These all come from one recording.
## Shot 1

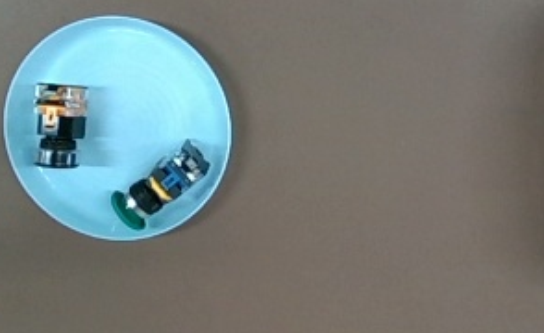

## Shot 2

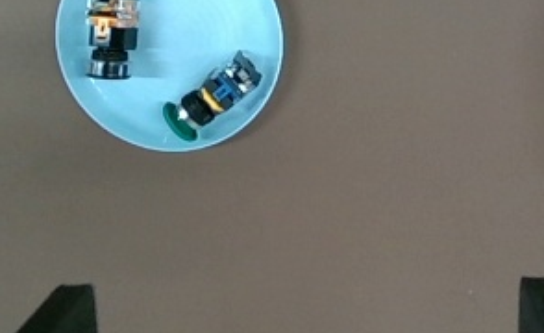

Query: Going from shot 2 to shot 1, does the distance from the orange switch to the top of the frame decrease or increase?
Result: Increase.
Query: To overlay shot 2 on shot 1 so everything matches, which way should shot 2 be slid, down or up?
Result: Down.
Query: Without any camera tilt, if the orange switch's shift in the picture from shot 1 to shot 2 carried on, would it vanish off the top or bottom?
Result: Top.
